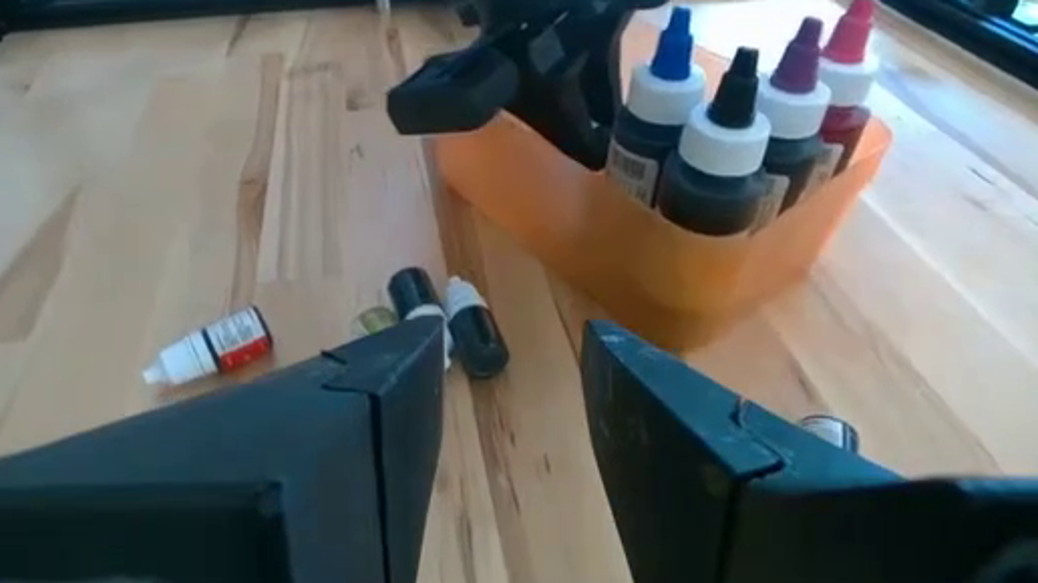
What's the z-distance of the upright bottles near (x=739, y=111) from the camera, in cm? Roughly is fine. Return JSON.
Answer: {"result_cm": 22}
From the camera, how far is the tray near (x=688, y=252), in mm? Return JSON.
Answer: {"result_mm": 232}
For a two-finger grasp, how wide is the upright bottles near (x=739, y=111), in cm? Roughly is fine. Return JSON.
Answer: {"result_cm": 3}
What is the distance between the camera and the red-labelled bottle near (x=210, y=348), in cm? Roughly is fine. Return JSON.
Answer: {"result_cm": 25}
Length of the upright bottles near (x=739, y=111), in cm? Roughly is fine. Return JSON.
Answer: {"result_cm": 6}
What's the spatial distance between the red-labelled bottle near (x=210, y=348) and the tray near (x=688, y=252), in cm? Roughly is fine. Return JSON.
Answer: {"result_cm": 18}
